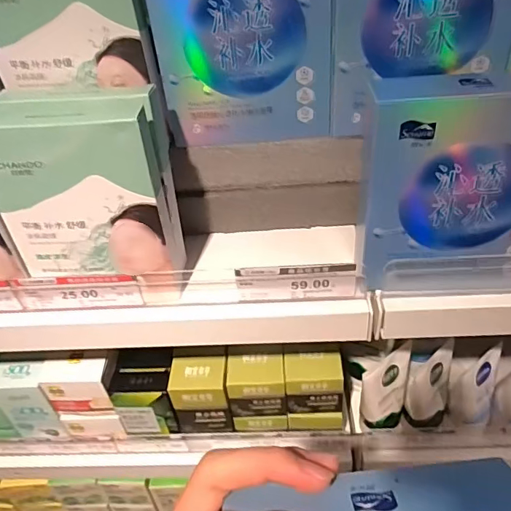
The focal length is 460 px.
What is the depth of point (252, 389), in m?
0.510
